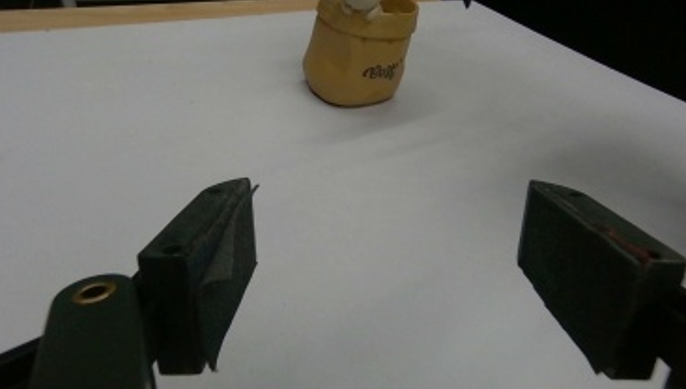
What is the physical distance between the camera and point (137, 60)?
33.4cm

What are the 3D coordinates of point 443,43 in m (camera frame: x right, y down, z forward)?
(0.124, -0.185, 0.494)

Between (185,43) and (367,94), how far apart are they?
17.9 cm

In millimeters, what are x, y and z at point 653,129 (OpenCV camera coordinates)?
(329, -68, 422)

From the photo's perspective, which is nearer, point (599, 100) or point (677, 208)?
point (677, 208)

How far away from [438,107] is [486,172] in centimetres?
9.2

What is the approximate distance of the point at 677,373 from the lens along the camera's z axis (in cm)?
6.4

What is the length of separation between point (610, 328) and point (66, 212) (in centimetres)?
23.7

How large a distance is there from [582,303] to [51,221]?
0.758ft

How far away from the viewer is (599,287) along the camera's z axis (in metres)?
0.073

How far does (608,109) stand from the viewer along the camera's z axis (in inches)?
17.31

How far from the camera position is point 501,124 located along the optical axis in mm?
369

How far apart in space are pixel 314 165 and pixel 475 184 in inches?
4.64

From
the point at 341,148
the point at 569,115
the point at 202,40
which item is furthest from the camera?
the point at 569,115

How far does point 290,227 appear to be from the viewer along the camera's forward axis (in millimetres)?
232

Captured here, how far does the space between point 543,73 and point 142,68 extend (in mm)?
432

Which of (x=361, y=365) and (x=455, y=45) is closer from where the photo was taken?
(x=361, y=365)

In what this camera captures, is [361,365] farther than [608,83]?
No

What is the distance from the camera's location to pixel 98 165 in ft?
0.785

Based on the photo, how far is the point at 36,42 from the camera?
1.072ft

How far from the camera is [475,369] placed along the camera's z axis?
188 mm

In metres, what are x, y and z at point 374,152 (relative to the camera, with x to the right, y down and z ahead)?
(0.024, -0.031, 0.300)

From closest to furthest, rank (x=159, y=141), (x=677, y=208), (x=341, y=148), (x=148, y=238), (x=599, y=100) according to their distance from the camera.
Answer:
(x=148, y=238) < (x=159, y=141) < (x=341, y=148) < (x=677, y=208) < (x=599, y=100)
